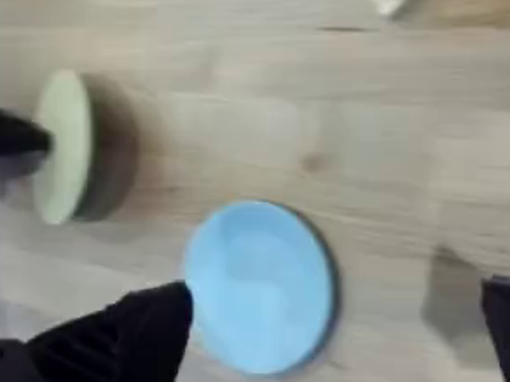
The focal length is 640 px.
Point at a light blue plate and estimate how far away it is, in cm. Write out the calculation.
Pixel: (261, 286)
Opposite edges: (242, 200), (283, 371)
Span in the image = √((283 − 242)² + (371 − 200)²) = 176 px
Actual span ≈ 11.6 cm
Distance = focal length × actual span / span in the image = 640 × 11.6 / 176 = 42.2 cm
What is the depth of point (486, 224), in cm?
36.3
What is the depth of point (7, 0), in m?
0.53
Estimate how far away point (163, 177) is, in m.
0.46
